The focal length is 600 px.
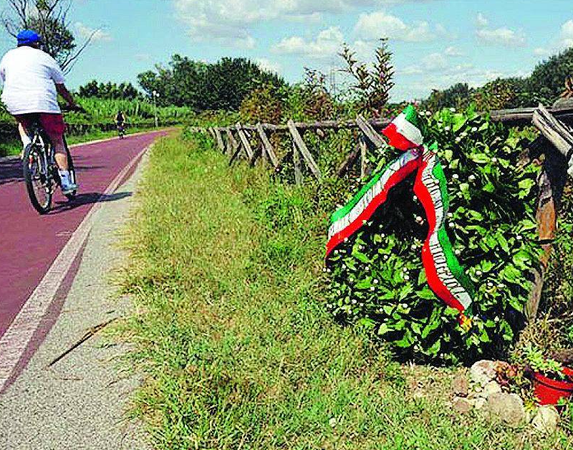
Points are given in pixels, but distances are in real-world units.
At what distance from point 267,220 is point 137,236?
139 cm

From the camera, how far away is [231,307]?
418 centimetres

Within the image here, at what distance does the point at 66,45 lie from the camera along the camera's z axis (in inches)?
2605

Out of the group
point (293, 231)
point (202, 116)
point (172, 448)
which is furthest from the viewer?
point (202, 116)

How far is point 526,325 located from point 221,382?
201cm

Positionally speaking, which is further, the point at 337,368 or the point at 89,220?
the point at 89,220

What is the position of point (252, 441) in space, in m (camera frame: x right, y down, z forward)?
(-0.15, 0.98, 2.74)

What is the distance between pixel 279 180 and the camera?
8969 millimetres

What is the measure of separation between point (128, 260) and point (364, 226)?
2.71 meters

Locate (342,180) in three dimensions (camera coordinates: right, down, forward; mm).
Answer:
(552, -445, 5999)

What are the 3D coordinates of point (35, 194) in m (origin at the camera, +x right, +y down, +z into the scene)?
(-3.21, -0.39, 7.73)

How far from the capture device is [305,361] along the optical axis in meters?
3.48

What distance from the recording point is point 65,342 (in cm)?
391

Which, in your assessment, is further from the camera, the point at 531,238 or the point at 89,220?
the point at 89,220

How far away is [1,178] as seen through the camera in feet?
45.0

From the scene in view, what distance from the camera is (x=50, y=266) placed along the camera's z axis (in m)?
5.71

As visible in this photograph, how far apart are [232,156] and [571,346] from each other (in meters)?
9.45

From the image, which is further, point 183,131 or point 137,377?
point 183,131

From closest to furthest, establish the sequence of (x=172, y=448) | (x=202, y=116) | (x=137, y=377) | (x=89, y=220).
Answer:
(x=172, y=448), (x=137, y=377), (x=89, y=220), (x=202, y=116)

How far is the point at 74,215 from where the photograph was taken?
8.13m

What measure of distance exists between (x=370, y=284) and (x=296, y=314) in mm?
607

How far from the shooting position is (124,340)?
3869 millimetres

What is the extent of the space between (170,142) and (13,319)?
21.0 meters
